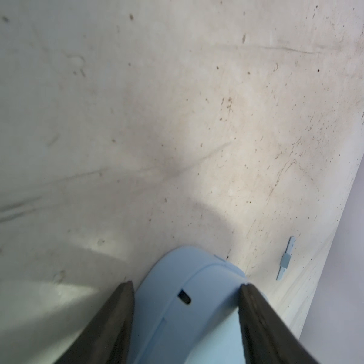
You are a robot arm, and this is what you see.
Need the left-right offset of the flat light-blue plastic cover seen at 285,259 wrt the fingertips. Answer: Right by 0.123 metres
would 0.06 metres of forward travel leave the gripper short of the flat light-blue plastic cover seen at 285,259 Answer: Yes
